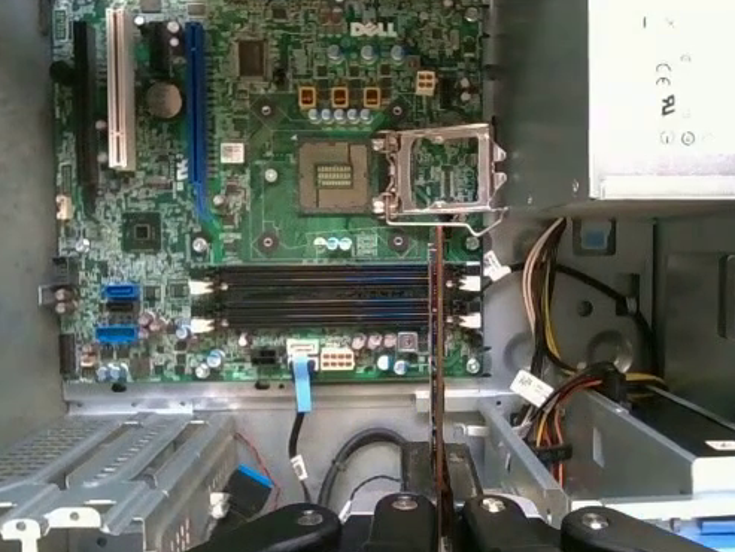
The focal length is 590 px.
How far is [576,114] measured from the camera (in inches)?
8.35

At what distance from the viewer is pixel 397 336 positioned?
33.9 centimetres

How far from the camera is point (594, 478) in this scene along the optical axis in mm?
294

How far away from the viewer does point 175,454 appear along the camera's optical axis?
28.2 centimetres

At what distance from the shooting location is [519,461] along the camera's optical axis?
24.9 cm

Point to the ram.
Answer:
(437,348)

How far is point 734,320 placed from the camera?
0.204m

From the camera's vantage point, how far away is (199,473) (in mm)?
285

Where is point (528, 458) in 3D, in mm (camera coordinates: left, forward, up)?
(-68, 245, -77)

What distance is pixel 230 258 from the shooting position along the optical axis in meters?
0.344

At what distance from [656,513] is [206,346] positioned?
247mm

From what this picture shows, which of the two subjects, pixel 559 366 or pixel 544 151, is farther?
pixel 559 366

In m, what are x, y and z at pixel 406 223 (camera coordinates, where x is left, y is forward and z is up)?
(-0.022, 0.335, 0.030)

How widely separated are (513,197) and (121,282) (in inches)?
8.89

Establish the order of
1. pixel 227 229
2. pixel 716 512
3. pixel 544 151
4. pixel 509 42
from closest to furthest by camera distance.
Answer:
pixel 716 512, pixel 544 151, pixel 509 42, pixel 227 229

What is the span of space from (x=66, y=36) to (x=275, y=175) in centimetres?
14.1

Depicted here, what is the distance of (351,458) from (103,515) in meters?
0.175

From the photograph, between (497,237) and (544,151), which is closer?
(544,151)
